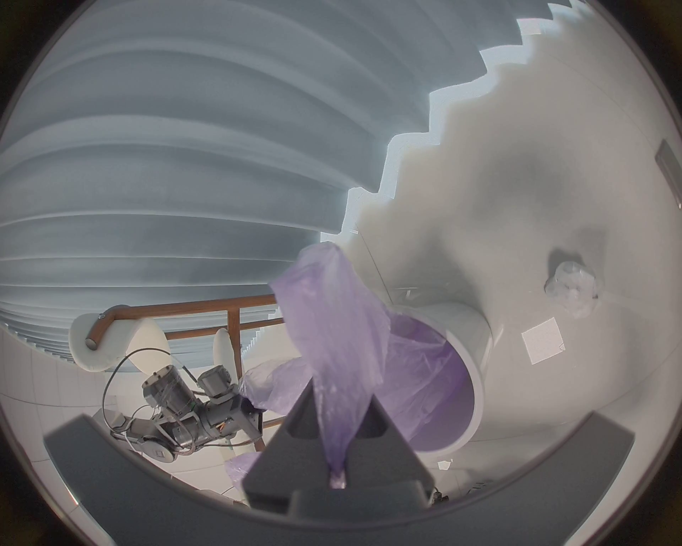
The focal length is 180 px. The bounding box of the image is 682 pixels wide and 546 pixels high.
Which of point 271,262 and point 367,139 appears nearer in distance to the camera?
point 367,139

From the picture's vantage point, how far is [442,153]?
0.374m

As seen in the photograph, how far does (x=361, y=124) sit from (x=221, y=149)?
1.133ft

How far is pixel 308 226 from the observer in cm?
55.6

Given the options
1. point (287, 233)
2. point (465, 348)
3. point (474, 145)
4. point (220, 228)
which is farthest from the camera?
point (287, 233)

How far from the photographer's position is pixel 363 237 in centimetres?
60.0

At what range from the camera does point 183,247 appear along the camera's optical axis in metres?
0.442

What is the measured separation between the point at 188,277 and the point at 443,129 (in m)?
0.934

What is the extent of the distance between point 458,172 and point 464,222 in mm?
123

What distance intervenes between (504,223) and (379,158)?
35.7cm

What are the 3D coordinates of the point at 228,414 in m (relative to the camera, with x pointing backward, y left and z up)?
(-0.206, 0.165, -0.208)

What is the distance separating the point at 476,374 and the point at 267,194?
546 mm

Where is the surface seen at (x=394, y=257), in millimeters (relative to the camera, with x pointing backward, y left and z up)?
(-511, -154, 50)

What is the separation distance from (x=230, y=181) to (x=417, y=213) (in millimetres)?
479

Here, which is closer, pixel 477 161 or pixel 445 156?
pixel 477 161

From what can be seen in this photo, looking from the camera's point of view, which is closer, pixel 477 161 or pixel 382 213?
pixel 477 161

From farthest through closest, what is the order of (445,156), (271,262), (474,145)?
(271,262) > (445,156) > (474,145)

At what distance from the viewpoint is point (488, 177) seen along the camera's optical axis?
298mm

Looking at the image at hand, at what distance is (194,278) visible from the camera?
578 mm

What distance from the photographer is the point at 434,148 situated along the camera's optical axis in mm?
388

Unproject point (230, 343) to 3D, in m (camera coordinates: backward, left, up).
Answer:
(-0.378, 0.256, -0.160)

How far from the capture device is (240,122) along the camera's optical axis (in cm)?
24.5

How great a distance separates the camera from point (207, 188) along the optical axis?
35.3 centimetres
